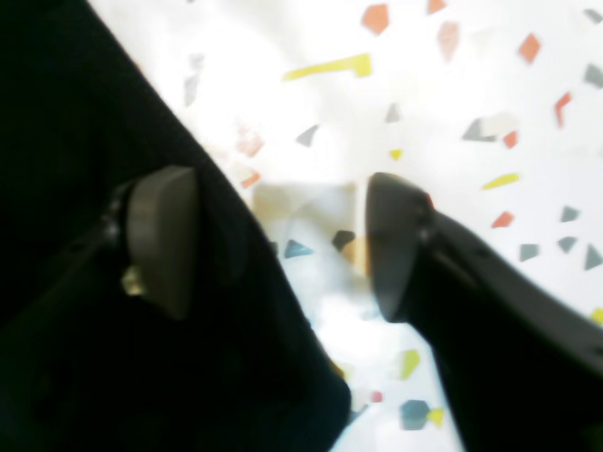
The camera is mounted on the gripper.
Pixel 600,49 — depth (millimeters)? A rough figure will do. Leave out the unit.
116
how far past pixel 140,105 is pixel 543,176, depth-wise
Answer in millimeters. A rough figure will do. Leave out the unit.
33
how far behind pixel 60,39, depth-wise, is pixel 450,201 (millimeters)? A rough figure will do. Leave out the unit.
37
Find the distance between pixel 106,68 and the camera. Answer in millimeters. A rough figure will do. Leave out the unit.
86
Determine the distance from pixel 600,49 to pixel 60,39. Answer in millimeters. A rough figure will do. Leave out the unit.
161
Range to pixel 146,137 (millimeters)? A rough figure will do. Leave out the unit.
90
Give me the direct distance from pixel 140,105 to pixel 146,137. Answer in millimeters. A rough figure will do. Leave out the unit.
9
